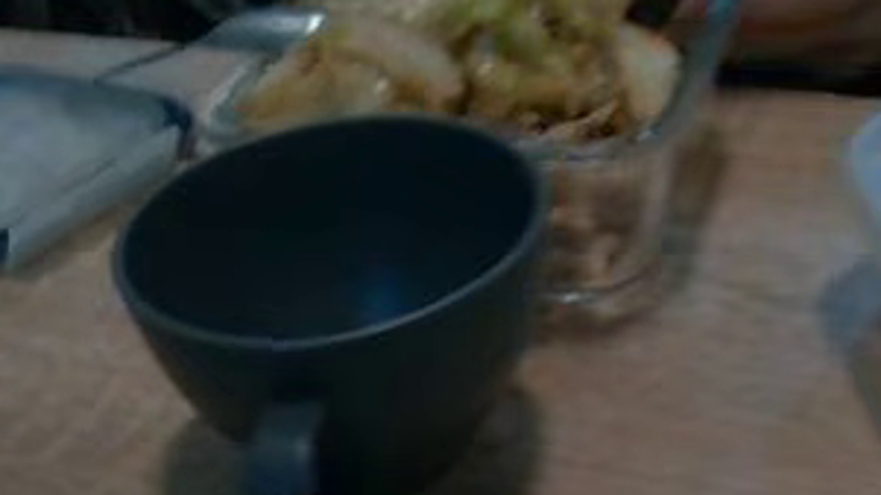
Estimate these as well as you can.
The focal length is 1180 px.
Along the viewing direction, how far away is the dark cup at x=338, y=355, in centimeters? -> Depth: 23.1 centimeters.
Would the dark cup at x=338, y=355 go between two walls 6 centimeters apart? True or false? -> false
